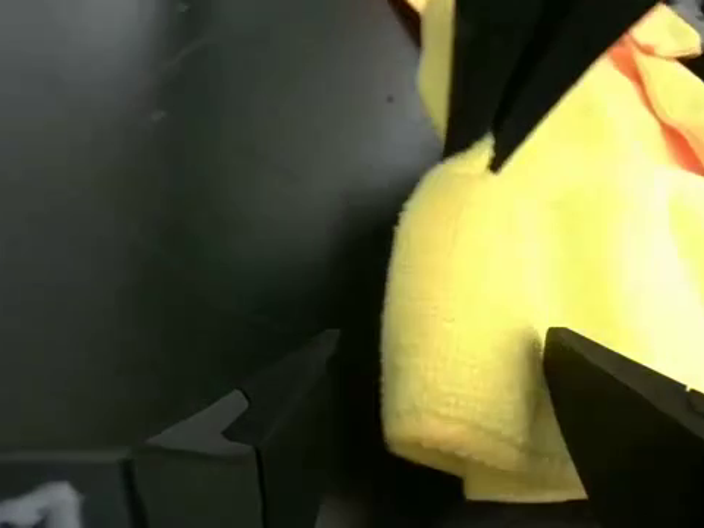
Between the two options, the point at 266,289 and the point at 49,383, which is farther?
the point at 266,289

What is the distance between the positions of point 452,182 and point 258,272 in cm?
5.9

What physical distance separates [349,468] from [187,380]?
4.3cm

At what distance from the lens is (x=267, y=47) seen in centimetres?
19.4

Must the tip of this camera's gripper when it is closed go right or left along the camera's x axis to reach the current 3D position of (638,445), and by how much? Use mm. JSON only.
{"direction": "right", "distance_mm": 22}

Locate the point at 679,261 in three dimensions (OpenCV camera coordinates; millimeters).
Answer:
(117, -1, 158)

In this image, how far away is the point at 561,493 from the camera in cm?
9.8

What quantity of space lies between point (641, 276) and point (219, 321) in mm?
124

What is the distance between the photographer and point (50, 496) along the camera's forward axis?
3.9cm

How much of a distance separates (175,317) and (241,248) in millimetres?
27

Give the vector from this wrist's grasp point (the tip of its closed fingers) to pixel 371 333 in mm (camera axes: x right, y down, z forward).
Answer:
(-15, 1, 29)

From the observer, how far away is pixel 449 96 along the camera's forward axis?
0.106 meters

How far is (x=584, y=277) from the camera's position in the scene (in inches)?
5.07

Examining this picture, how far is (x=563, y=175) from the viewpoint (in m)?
0.149

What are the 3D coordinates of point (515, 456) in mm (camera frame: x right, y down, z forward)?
(33, 39, 92)

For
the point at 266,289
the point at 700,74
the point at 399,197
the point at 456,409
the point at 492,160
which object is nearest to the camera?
the point at 456,409

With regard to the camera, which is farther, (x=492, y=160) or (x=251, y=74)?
(x=251, y=74)

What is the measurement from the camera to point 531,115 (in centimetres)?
10.4

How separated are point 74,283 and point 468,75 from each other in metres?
0.103

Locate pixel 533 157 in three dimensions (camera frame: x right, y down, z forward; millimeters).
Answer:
(58, -34, 147)

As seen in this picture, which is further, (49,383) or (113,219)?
(113,219)

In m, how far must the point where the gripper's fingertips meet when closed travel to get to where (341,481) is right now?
0.040

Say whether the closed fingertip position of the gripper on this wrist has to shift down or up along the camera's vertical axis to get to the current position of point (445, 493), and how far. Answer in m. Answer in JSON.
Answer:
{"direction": "down", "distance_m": 0.038}

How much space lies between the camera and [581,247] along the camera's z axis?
135 mm

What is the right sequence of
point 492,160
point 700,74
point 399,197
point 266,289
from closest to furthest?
point 492,160 < point 266,289 < point 399,197 < point 700,74

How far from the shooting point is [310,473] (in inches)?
3.17

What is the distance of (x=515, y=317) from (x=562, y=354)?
1.4 cm
